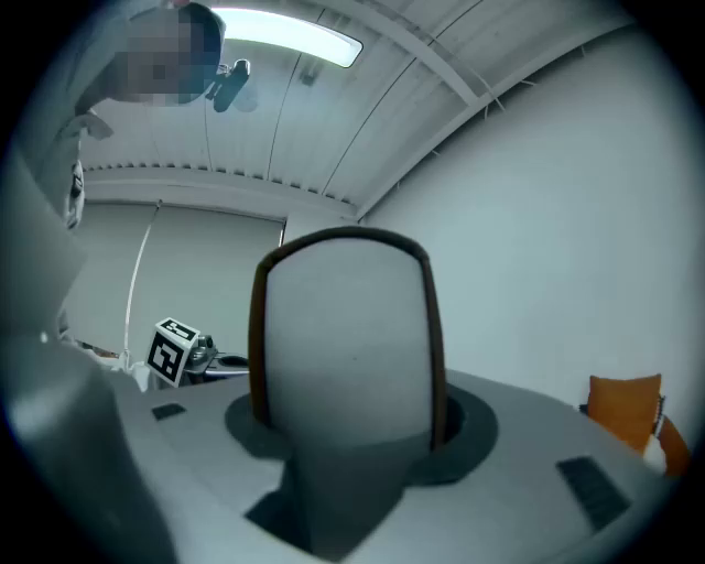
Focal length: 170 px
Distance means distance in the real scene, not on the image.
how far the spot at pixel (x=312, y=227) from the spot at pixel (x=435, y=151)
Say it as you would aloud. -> Four feet.
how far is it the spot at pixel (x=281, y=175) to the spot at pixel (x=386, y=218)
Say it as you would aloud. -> Four feet.
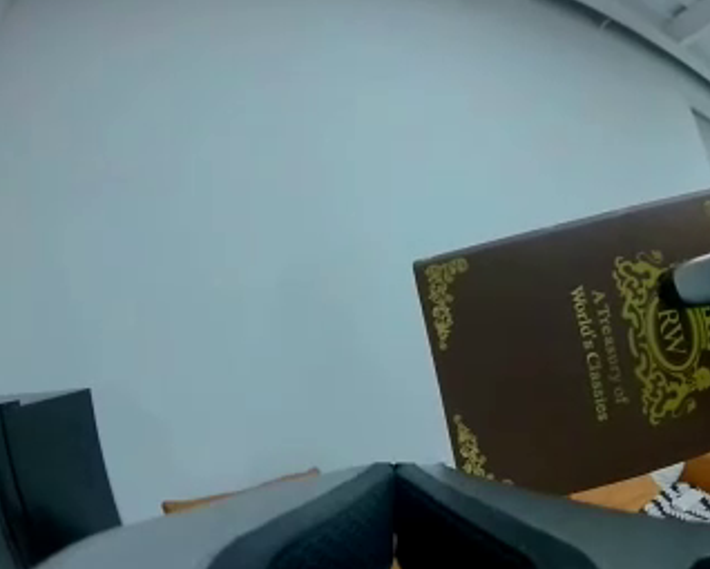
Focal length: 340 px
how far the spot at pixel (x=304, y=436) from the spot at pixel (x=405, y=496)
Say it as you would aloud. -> Two feet.
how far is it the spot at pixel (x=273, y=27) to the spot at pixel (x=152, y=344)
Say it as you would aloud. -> Three feet.
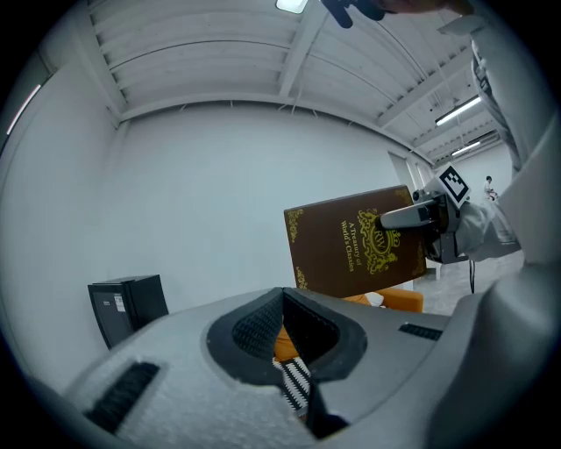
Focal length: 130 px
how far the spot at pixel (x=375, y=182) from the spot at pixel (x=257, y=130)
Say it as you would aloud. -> Five feet.
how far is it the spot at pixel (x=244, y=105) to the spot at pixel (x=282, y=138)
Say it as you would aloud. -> Two feet.
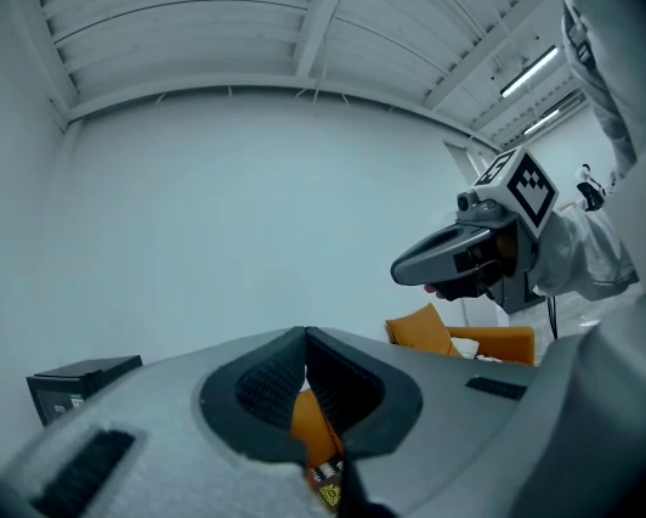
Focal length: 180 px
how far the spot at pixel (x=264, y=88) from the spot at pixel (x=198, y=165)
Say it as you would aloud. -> Three feet.
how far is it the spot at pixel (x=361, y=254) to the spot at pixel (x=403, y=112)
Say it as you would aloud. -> Six feet.
